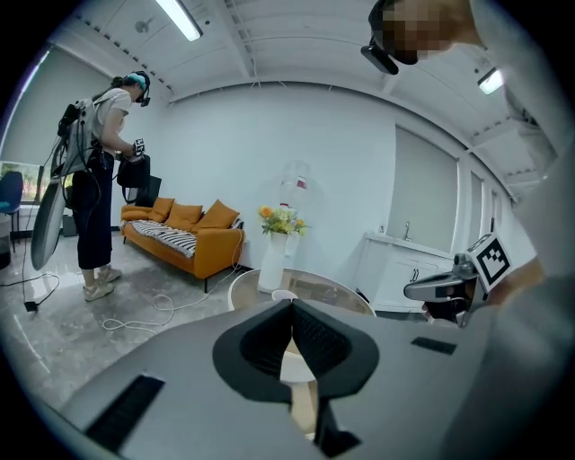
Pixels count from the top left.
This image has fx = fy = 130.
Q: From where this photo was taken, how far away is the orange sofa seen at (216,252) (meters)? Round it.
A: 1.1m.
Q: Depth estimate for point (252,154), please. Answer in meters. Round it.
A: 1.5m from the camera.
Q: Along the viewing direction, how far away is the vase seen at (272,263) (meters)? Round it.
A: I'd say 0.5m.
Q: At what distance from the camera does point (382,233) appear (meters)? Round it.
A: Approximately 1.3m.
